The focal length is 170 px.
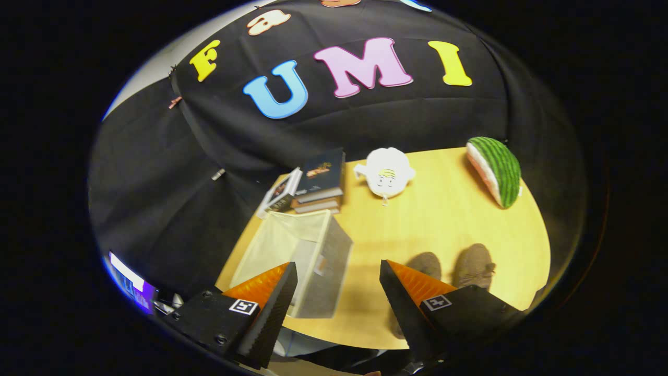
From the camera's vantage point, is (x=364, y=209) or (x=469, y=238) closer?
(x=469, y=238)

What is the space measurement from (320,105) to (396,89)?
13.67 inches

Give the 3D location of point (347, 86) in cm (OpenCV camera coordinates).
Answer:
(3.8, -52.8, 59.1)

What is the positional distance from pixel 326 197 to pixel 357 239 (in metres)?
0.174

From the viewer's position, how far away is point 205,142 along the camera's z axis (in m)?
0.846

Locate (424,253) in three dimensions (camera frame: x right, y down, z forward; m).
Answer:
(0.197, 0.155, 0.338)

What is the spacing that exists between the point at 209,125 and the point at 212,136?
0.320 ft

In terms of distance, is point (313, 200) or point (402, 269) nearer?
point (402, 269)

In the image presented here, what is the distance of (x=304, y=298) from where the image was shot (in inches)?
8.83

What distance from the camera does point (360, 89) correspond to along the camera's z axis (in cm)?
59.4

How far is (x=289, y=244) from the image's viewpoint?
488 mm

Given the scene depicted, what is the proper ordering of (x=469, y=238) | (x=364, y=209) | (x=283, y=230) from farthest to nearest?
(x=364, y=209)
(x=283, y=230)
(x=469, y=238)

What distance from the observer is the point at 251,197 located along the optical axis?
1094mm

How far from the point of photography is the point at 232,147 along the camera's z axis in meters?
0.896

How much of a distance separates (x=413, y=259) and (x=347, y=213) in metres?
0.274

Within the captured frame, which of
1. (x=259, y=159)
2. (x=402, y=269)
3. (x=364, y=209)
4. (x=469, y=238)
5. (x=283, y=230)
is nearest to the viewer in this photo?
(x=402, y=269)

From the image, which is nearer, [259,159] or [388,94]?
[388,94]

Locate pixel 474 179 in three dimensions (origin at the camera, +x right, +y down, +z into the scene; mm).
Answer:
(458, -58, 444)

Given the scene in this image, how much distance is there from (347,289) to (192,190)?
1.073 m

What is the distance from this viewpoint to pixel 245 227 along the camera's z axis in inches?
40.99

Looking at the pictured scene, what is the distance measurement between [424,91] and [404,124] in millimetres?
211

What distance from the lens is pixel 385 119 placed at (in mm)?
681

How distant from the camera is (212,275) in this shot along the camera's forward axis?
70.3 cm
